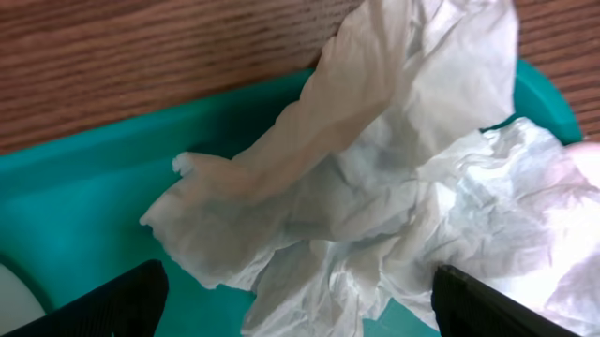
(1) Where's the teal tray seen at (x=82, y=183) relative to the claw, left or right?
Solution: left
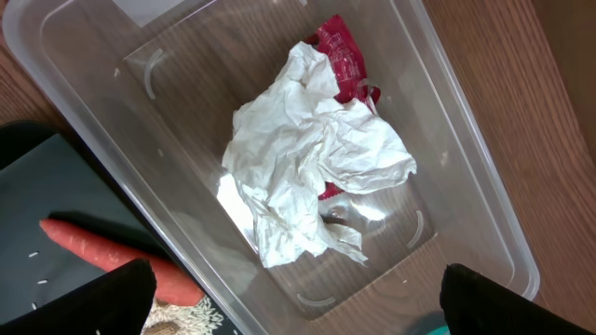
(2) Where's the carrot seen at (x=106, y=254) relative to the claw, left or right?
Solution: left
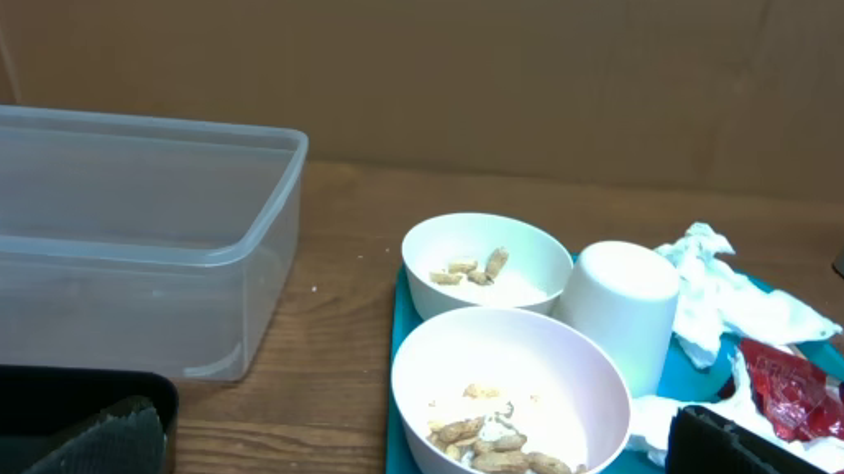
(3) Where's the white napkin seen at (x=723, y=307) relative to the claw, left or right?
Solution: right
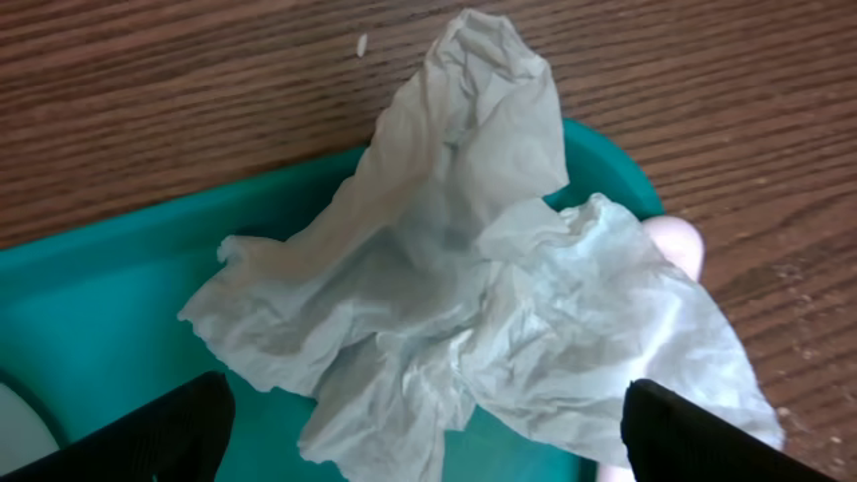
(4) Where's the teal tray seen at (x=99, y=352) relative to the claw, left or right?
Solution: left
